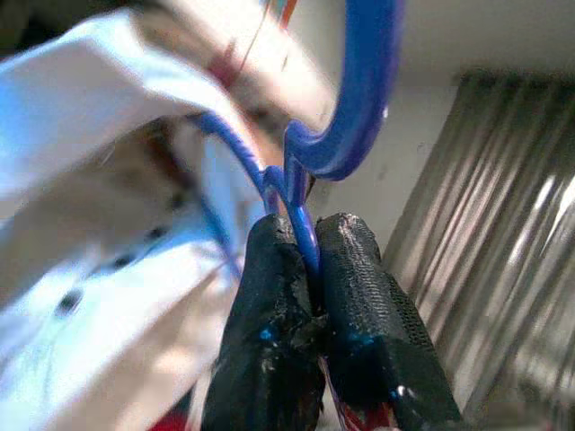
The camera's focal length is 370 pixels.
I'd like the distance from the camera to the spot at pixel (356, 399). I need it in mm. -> 59 mm.
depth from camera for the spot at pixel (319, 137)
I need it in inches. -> 2.4 in.
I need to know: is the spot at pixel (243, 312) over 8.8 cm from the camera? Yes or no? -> No.
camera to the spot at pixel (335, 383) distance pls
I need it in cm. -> 6.0 cm.
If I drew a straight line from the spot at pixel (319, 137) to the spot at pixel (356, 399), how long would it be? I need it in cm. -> 4.3 cm.
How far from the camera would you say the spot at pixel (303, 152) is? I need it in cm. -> 6.6 cm.
